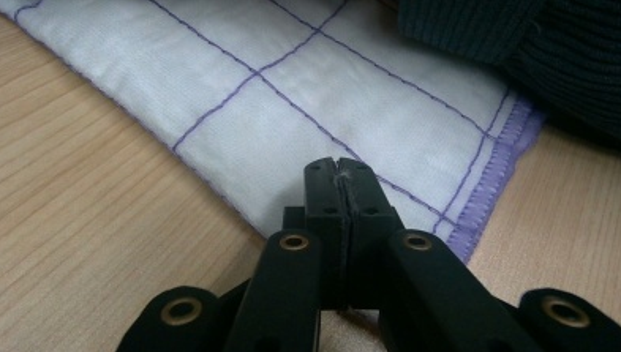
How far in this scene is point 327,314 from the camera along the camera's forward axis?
0.324 ft

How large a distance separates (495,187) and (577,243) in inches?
1.33

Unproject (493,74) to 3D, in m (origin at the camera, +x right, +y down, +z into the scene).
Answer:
(0.088, -0.049, 0.165)

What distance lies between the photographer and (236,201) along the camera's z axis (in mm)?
114

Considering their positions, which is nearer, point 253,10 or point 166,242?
point 166,242

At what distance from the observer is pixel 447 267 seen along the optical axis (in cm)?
6.4

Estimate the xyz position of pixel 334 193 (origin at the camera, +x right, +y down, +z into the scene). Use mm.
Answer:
(6, 4, 86)

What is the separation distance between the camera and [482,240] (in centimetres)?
12.0

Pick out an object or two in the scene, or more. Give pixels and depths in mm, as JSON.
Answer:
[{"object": "cloth", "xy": [301, 89], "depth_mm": 145}]

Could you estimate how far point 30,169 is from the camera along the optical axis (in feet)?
0.36

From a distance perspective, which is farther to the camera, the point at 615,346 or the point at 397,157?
the point at 397,157

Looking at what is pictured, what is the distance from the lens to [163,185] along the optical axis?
0.372 feet

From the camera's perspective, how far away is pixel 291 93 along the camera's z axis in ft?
0.47

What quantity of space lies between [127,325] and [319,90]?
10.8 centimetres

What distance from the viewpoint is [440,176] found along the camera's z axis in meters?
0.13

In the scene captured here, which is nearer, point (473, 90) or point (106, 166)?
point (106, 166)

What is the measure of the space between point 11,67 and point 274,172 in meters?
0.11

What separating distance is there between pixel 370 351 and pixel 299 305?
0.171 ft
